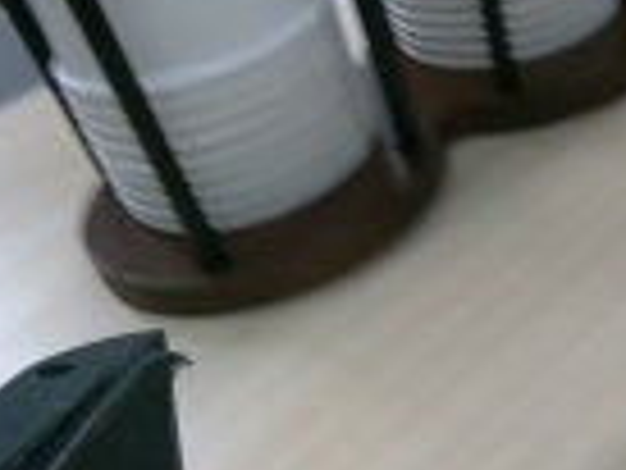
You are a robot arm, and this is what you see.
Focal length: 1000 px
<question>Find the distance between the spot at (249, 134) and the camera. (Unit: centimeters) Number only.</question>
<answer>25.8</answer>
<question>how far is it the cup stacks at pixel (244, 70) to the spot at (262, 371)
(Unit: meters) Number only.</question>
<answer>0.073</answer>
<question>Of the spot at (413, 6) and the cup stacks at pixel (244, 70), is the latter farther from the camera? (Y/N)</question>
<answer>N.</answer>
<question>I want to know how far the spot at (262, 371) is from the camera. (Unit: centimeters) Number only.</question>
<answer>24.1</answer>
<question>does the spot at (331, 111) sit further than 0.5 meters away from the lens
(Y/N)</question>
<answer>N.</answer>
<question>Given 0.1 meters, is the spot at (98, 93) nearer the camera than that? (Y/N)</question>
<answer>N.</answer>
